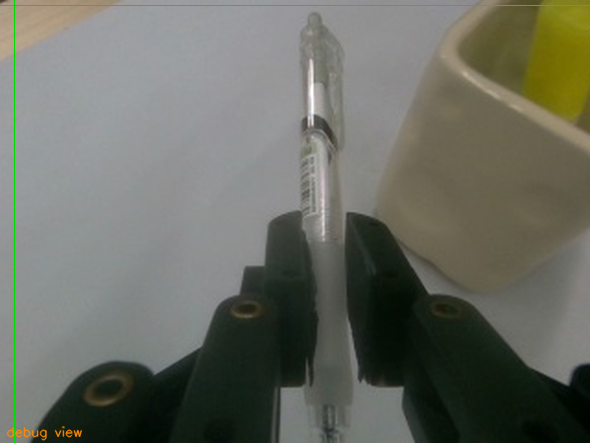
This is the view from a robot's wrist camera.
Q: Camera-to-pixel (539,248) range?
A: 157 mm
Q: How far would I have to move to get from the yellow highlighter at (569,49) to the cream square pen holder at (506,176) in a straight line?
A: 49 mm
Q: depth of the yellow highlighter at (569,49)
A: 140 mm
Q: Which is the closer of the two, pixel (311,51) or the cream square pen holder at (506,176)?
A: pixel (311,51)
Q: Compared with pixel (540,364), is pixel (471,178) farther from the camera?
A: no
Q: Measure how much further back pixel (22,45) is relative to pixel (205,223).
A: 96 mm
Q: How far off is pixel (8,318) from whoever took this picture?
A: 182 mm
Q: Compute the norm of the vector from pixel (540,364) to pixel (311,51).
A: 180 mm
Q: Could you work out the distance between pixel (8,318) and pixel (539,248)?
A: 233 mm
